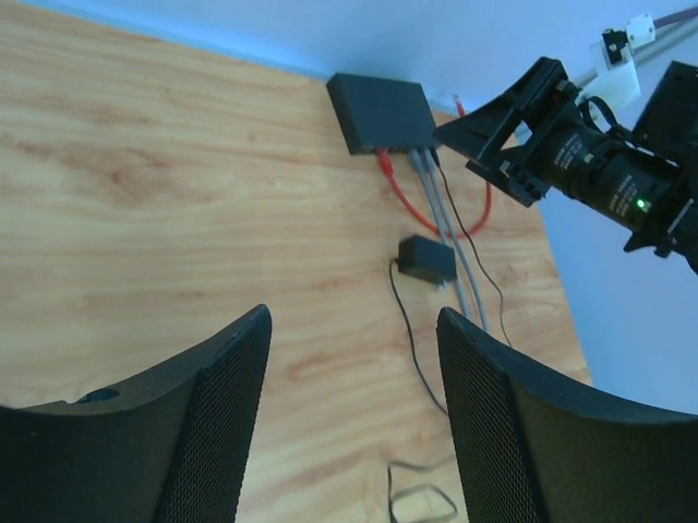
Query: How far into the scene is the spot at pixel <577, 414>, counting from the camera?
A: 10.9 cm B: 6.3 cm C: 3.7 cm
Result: B
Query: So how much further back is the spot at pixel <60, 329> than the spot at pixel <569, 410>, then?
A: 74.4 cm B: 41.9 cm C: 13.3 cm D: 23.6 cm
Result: D
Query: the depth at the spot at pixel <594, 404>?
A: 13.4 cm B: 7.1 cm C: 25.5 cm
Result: B
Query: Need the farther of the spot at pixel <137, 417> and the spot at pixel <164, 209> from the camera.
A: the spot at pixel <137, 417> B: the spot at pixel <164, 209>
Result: B
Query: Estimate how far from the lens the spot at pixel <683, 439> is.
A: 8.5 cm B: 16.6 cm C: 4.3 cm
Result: C
